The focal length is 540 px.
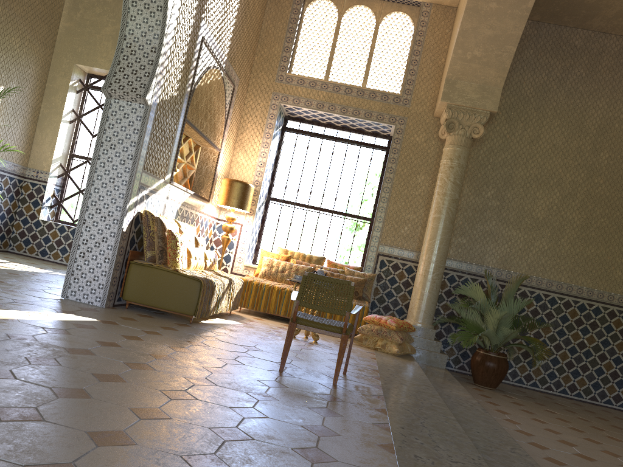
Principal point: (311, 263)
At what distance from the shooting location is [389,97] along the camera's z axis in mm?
12734

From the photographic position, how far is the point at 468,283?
490 inches

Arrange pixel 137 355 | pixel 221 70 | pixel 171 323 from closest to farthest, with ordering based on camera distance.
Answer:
pixel 137 355
pixel 171 323
pixel 221 70

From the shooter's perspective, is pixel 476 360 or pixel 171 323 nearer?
pixel 171 323

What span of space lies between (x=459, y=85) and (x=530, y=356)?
6255 millimetres

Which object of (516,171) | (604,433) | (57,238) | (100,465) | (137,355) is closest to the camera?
(100,465)

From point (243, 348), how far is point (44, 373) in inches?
131

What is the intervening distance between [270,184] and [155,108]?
576 cm

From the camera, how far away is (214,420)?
3.98 m

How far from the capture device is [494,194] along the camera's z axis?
12.5 m

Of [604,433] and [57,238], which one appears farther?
[57,238]

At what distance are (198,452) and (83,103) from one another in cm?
1311

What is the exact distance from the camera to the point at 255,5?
12.2m

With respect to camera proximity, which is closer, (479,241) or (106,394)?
(106,394)

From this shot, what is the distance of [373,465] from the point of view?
149 inches

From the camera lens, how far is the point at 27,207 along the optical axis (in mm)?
13469

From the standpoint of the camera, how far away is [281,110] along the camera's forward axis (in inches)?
524

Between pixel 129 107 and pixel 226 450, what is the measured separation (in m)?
6.22

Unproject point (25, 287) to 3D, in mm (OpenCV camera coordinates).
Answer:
(-4458, 371, 8407)

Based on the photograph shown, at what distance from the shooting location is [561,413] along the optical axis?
993 centimetres

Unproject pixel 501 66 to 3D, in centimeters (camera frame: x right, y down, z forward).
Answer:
(394, -408, 1115)

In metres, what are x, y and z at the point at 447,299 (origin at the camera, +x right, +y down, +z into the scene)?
(3.15, 0.83, 12.48)

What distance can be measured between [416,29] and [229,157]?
5356mm
